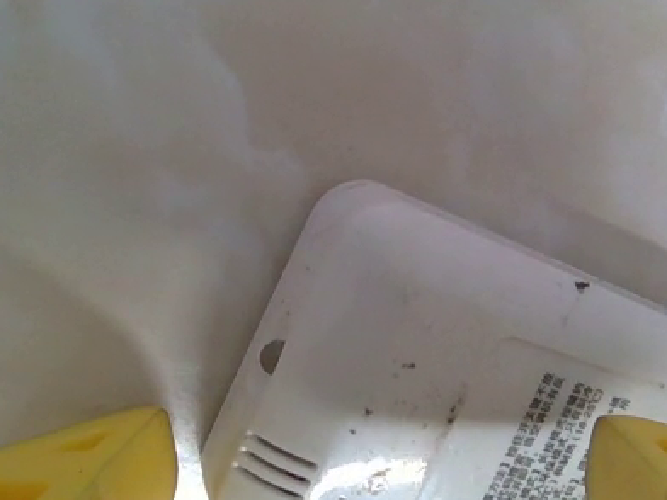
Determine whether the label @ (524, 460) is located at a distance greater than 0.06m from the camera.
Yes

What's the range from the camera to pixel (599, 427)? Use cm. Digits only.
9.1

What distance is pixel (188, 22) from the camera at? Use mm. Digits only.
87

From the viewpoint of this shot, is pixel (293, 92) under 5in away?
Yes

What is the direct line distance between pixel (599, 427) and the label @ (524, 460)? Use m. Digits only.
0.015

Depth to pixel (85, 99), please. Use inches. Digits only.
3.4

